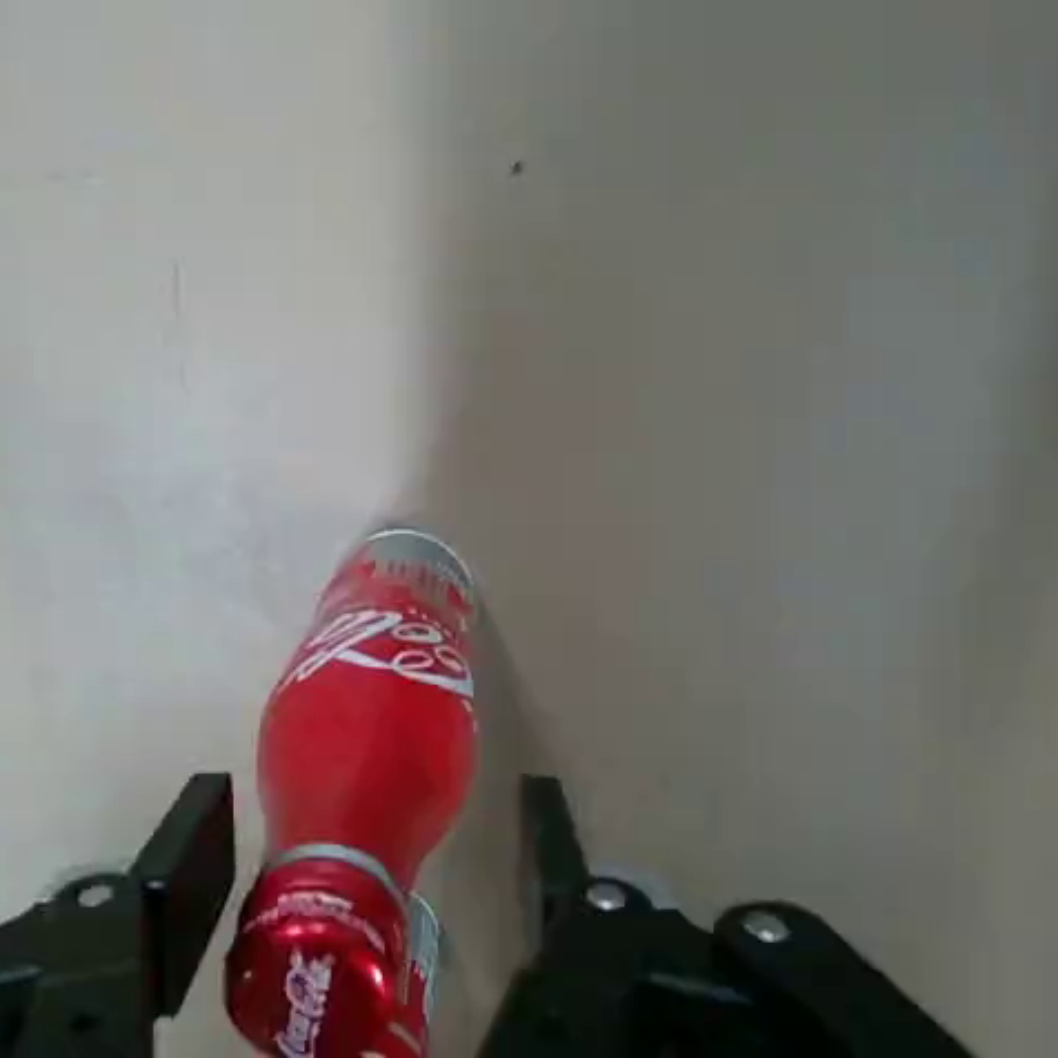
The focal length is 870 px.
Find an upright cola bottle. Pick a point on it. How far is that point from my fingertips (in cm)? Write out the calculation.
Where the fingertips would meet: at (378, 817), depth ~ 15.6 cm
Upright cola bottle: at (372, 699), depth ~ 18.1 cm
Forward = object depth - fingertip depth = 18.1 - 15.6 = 2.5 cm
Right of the fingertips ~ -0.3 cm
Down from the fingertips ~ -1.7 cm
Straight-line distance = sqrt(forward**2 + right**2 + down**2) = sqrt(2.5**2 + (-0.3)**2 + (-1.7)**2) = 3.0 cm
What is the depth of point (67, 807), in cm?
34.1
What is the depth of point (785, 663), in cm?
30.6
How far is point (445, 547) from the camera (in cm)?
30.0
